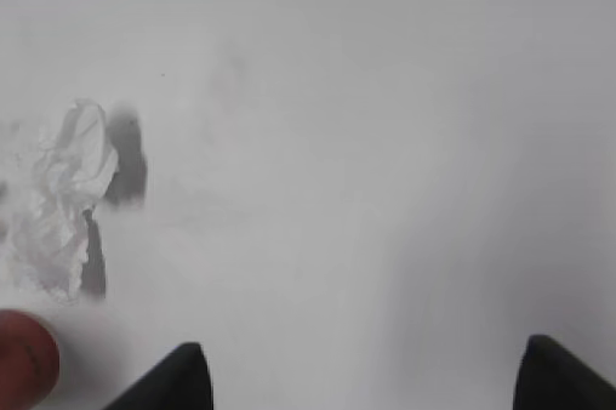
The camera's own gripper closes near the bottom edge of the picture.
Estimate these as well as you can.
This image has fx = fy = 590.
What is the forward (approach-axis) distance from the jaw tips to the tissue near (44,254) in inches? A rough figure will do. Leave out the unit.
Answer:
7
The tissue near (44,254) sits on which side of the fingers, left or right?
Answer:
left
